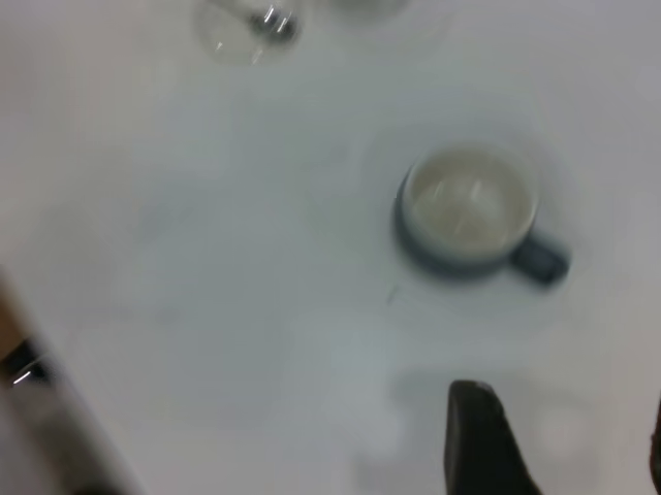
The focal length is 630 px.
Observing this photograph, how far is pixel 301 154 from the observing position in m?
0.478

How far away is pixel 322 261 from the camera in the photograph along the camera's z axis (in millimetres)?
459

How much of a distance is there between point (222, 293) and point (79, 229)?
12.4cm

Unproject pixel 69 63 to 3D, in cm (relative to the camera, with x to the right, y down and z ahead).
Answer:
(-20.6, -15.3, 51.2)

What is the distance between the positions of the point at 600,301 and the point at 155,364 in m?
0.317

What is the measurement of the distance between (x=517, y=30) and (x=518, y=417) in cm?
28.6

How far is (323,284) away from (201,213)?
0.108m

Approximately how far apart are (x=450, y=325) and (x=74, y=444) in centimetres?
28.2

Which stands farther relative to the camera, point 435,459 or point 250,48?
point 250,48

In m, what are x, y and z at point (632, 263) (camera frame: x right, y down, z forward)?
(0.212, 0.007, 0.437)

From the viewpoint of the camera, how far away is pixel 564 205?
0.448 metres

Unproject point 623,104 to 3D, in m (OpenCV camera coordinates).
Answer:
(0.216, -0.108, 0.460)

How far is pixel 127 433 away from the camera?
45.3 cm

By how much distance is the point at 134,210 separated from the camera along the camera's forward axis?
0.482 m

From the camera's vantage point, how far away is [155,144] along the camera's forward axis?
490 mm

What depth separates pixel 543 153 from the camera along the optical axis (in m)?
0.458

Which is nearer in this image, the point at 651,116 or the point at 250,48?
the point at 651,116

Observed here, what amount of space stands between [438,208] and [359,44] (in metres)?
0.178

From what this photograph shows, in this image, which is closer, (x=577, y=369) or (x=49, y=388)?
(x=577, y=369)

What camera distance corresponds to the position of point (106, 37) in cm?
51.4

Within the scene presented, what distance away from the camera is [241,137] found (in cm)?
48.5
